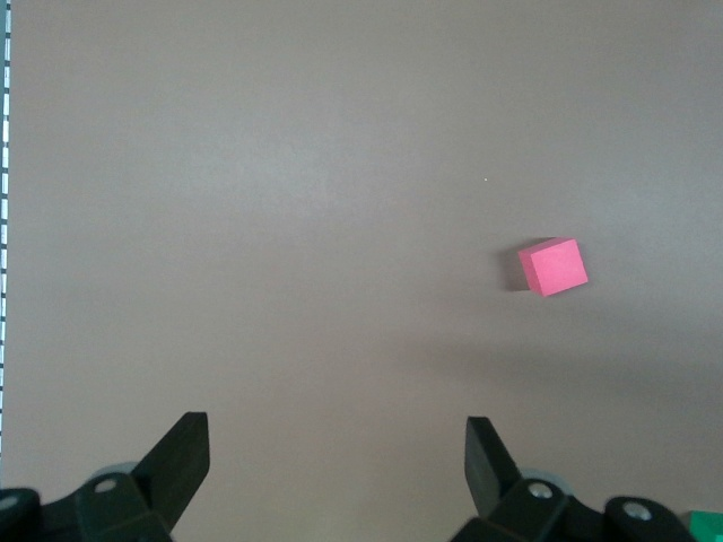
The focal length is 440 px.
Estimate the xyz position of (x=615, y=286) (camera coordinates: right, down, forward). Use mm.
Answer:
(352, 15, 613)

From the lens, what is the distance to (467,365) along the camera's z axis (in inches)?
25.38

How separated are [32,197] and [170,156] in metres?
0.235

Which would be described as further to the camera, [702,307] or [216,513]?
[216,513]

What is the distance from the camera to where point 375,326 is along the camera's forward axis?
650 mm

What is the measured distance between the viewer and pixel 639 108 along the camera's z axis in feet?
1.915

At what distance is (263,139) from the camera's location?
2.076 ft

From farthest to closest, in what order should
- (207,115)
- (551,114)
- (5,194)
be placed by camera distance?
1. (5,194)
2. (207,115)
3. (551,114)

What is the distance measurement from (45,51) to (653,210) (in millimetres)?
906

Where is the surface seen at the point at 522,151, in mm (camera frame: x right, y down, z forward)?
(218, -172, 603)

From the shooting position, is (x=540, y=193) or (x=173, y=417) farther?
(x=173, y=417)

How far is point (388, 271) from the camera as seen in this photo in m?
0.639

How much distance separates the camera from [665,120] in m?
0.583

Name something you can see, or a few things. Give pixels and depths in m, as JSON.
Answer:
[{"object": "pink cube", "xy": [554, 268], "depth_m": 0.559}]

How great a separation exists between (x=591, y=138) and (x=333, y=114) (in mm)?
357

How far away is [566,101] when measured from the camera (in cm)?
59.1

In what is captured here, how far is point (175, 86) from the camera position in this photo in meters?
0.635

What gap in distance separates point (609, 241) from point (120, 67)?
749mm
